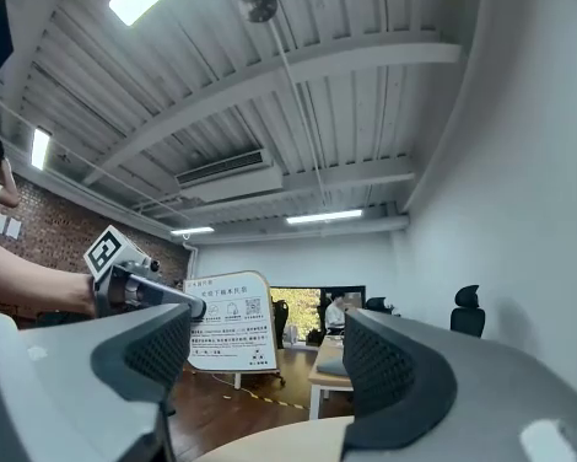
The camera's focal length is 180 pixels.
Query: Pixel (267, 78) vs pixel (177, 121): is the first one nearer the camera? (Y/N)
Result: Y
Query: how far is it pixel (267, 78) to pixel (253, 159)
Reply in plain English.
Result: Pixel (253, 159) lies at a distance from pixel (267, 78) of about 94 cm.
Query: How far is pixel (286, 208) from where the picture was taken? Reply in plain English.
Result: From the viewpoint of this photo, pixel (286, 208) is 378 cm away.
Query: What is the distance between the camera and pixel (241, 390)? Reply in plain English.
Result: Pixel (241, 390) is at a depth of 175 cm.
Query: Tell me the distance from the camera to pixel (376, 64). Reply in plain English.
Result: The estimated depth of pixel (376, 64) from the camera is 95 cm.
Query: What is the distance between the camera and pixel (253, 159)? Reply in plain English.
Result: Pixel (253, 159) sits 194 cm from the camera.
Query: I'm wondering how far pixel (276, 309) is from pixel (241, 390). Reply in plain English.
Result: In the real scene, pixel (241, 390) and pixel (276, 309) are separated by 111 cm, point to point.
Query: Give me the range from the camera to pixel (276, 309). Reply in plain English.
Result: The distance from the camera to pixel (276, 309) comes out to 246 cm.
